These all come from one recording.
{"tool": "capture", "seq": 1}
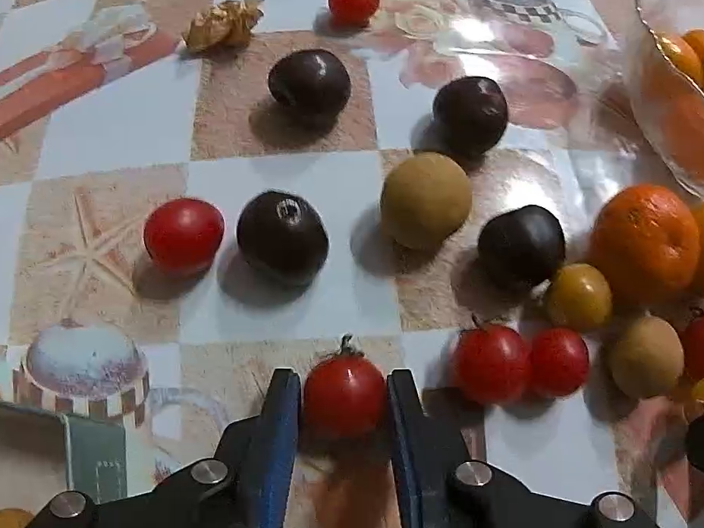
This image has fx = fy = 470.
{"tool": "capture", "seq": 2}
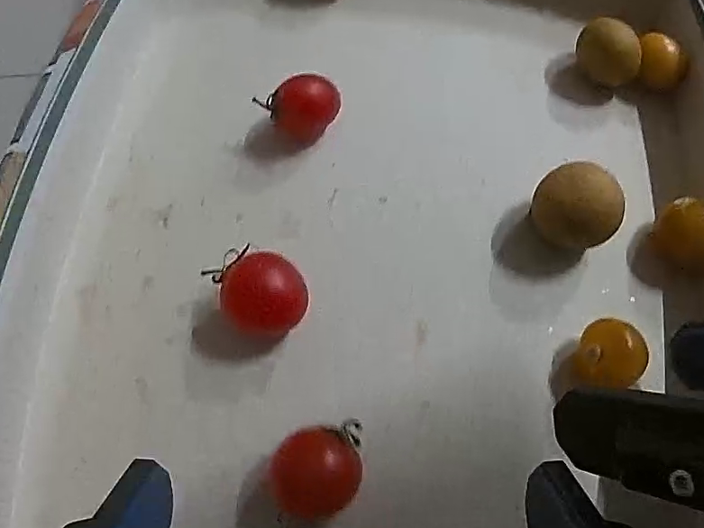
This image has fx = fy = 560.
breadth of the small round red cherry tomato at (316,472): 2.3 centimetres.
